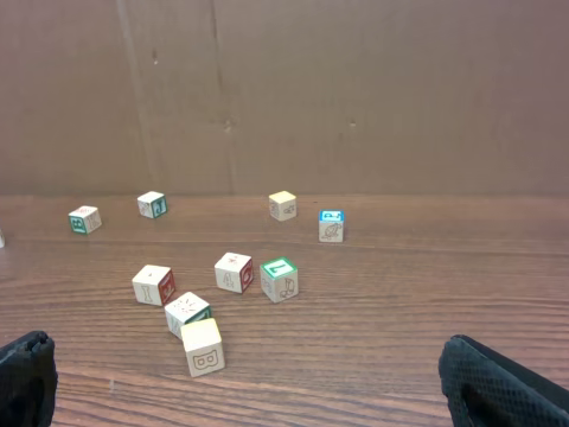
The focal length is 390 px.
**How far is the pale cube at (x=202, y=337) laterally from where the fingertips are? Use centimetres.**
4.6 cm to the left.

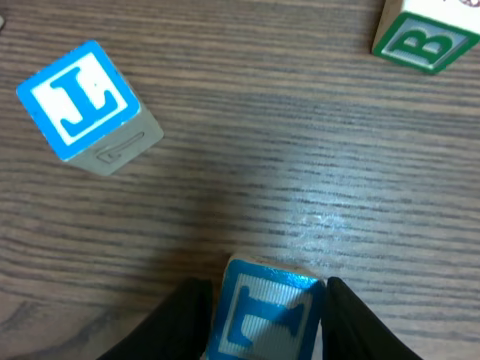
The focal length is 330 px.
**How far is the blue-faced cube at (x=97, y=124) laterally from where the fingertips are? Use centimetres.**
4.9 cm to the left.

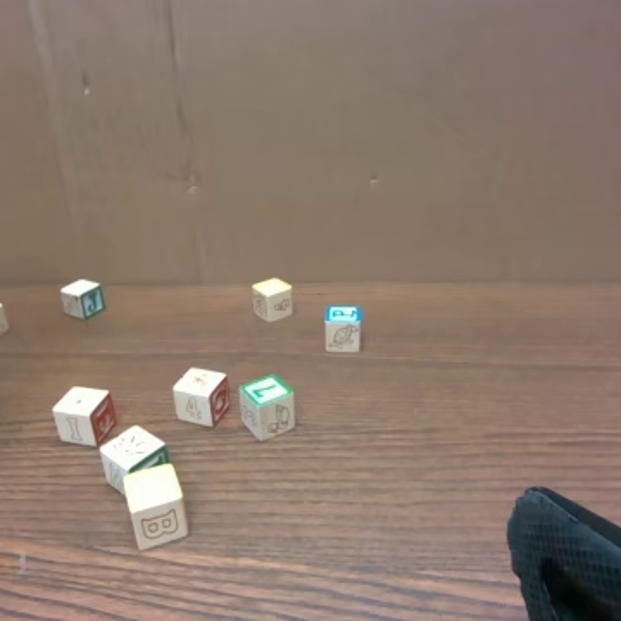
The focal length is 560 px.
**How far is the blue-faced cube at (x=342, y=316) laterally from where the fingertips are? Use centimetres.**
8.2 cm to the right.

